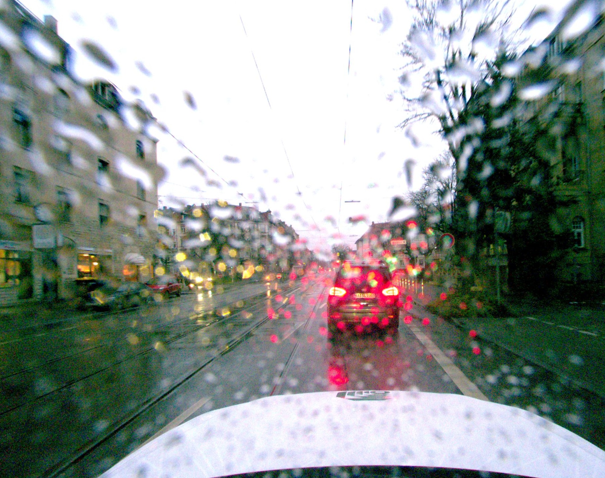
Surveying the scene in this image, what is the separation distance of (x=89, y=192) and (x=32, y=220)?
6.95 m

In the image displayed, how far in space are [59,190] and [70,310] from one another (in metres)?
10.6

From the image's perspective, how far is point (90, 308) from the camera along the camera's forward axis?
1808 centimetres

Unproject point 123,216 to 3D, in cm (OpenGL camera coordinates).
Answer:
(-1489, 176, -3162)

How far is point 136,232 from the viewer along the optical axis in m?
33.2

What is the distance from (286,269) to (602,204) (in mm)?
34629

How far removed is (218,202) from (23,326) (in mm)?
43909

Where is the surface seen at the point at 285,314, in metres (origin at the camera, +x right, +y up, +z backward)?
(-1.86, -9.80, -42.91)

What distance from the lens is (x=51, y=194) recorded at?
24.5m

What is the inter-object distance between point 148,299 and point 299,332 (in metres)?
16.2

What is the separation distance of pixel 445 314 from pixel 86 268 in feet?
114

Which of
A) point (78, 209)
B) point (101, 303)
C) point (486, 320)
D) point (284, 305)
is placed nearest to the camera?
point (486, 320)

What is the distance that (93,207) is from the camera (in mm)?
28082

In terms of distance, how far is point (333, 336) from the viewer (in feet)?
24.1

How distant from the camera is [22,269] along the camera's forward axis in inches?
880

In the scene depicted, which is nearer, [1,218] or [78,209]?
[1,218]

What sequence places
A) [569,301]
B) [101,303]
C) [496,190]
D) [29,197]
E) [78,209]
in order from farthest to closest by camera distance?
1. [78,209]
2. [29,197]
3. [101,303]
4. [496,190]
5. [569,301]

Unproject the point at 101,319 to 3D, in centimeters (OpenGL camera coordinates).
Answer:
(-978, -408, -1813)

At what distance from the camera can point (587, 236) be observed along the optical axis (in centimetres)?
1538

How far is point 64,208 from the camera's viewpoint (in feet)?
85.0

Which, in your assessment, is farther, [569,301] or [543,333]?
[569,301]

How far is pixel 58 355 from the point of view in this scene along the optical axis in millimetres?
7482
